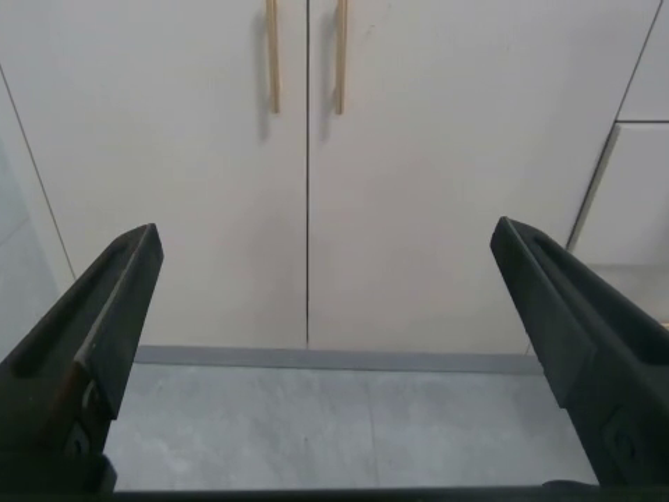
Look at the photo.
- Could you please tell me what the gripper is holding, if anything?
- Nothing; it's empty.
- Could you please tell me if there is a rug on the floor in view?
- No, the floor is bare.
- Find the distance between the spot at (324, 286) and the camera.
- 777 millimeters
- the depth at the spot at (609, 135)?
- 641 millimeters
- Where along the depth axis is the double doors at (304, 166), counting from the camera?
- 648 millimeters
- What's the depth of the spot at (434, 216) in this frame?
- 700 millimeters
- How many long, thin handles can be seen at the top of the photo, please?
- There are two handles.
